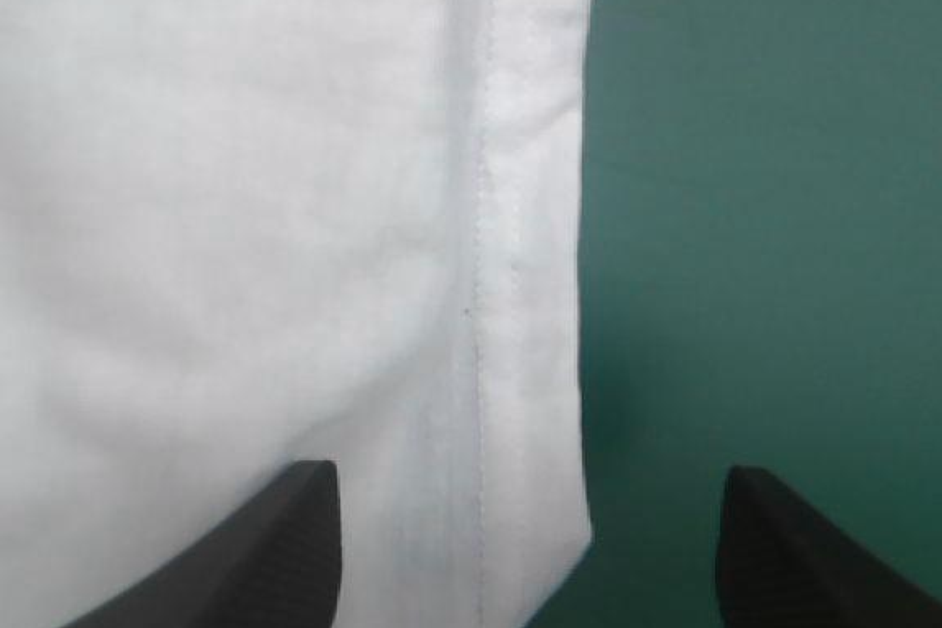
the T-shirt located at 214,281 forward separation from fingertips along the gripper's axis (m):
0.01
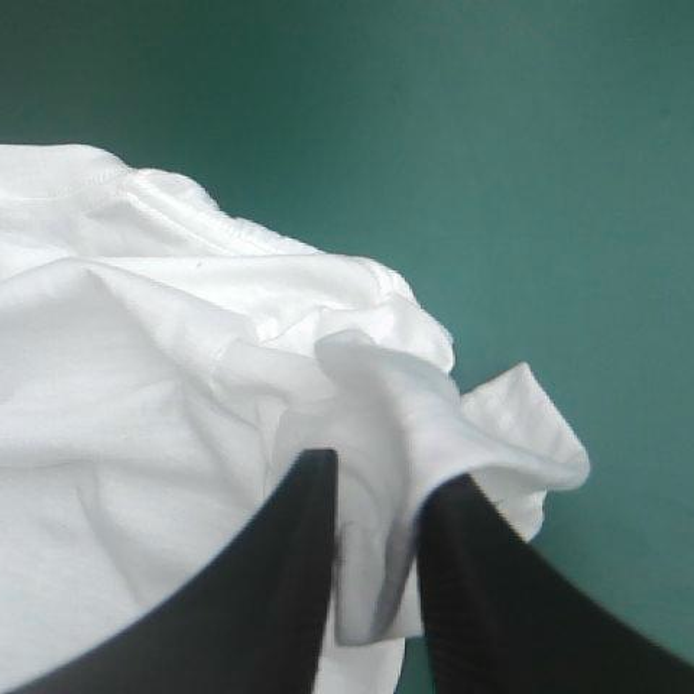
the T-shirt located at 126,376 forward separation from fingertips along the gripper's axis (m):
0.10
